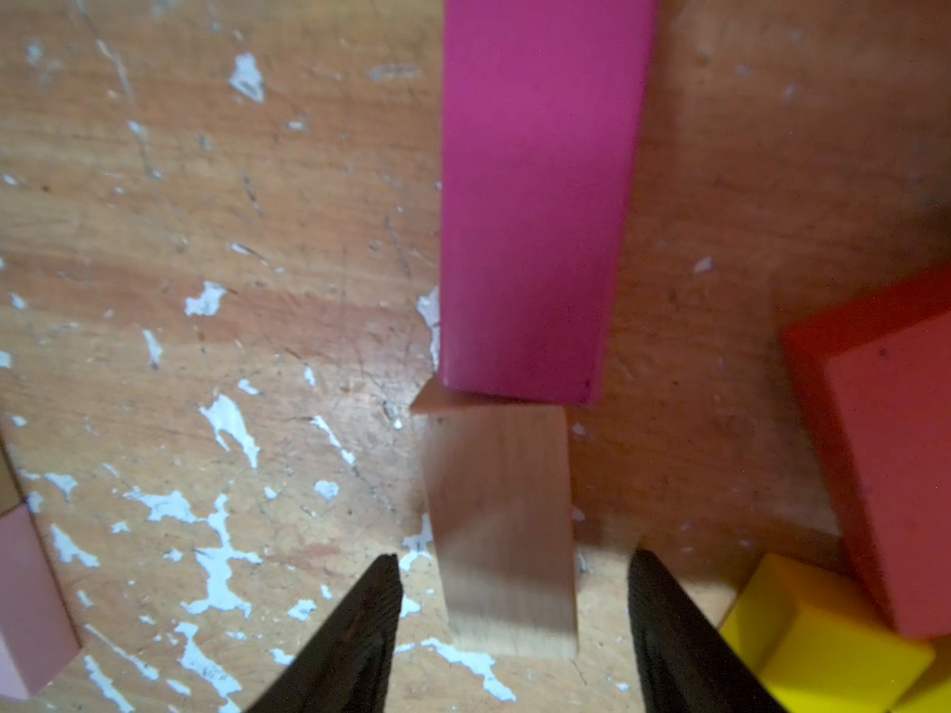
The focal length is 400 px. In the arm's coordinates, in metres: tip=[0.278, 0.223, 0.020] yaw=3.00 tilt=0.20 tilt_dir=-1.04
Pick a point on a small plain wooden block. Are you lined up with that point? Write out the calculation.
Small plain wooden block: pixel (500, 526)
Going straight down, the gripper lands at: (519, 575)
Error right in the image ≈ -0.003 m
Error up in the image ≈ 0.021 m
Image right, in the arm's axes = (cos(yaw), sin(yaw)) = (cos(3.00), sin(3.00)) = (-0.990, 0.141)
Image up, in the arm's axes = (-sin(yaw), cos(yaw)) = (-0.141, -0.990)
Move = error right × image right + error up × image up = -0.003 × (-0.990, 0.141) + 0.021 × (-0.141, -0.990) = (0.000, -0.021) m
Goal = tip + move = (0.278, 0.223) + (0.000, -0.021) = (0.278, 0.202) m
Length of the move = √(0.000² + (-0.021)²) = 0.021 m
Lined up (within 0.02 m)? 0.021 ≥ 0.02, so no
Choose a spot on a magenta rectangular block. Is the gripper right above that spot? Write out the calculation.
Magenta rectangular block: pixel (537, 198)
Going straight down, the gripper lands at: (519, 575)
Error right in the image ≈ 0.004 m
Error up in the image ≈ 0.078 m
Image right, in the arm's axes = (cos(yaw), sin(yaw)) = (cos(3.00), sin(3.00)) = (-0.990, 0.141)
Image up, in the arm's axes = (-sin(yaw), cos(yaw)) = (-0.141, -0.990)
Move = error right × image right + error up × image up = 0.004 × (-0.990, 0.141) + 0.078 × (-0.141, -0.990) = (-0.015, -0.077) m
Goal = tip + move = (0.278, 0.223) + (-0.015, -0.077) = (0.263, 0.146) m
Length of the move = √((-0.015)² + (-0.077)²) = 0.078 m
Lined up (within 0.02 m)? 0.078 ≥ 0.02, so no
